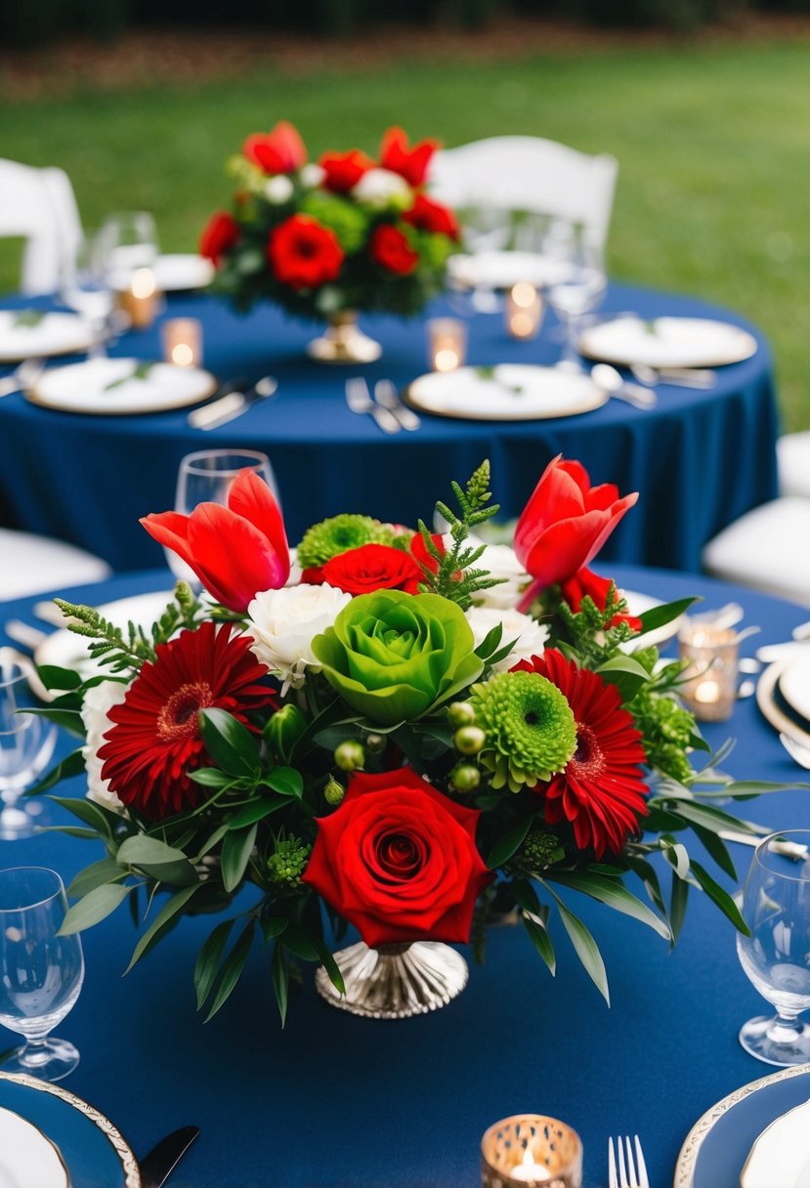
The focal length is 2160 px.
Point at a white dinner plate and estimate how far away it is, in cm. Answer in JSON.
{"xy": [506, 392], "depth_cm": 266.7}
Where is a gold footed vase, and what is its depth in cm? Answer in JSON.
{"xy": [395, 979], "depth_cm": 149.4}
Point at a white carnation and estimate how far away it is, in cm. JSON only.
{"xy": [97, 739], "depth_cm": 144.1}
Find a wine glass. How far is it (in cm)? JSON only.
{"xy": [574, 280], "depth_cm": 299.1}
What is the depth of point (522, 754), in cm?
133.7
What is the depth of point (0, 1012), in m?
1.42
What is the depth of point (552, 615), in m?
1.50
